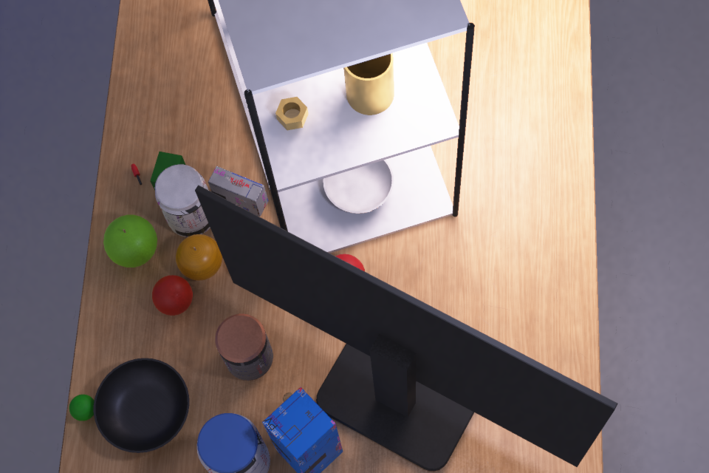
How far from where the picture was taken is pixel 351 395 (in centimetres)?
185.3

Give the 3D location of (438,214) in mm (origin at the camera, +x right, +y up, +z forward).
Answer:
(133, 34, 1954)

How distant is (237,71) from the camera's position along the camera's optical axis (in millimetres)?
1741

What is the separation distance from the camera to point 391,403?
1813mm

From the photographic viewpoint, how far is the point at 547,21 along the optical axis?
208.0cm

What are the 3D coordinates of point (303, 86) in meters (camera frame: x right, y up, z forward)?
(-0.072, 0.210, 1.728)

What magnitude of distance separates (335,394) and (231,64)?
594mm

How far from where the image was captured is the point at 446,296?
191.3 centimetres

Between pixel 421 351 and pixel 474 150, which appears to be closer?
pixel 421 351

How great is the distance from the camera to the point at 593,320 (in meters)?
1.89

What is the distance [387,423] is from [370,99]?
1.622ft

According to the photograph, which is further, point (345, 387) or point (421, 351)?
point (345, 387)

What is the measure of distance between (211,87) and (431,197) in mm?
419

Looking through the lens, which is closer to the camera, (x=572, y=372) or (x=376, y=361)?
(x=376, y=361)

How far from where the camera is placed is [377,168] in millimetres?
1976

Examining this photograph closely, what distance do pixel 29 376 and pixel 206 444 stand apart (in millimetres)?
1166

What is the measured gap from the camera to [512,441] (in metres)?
1.83
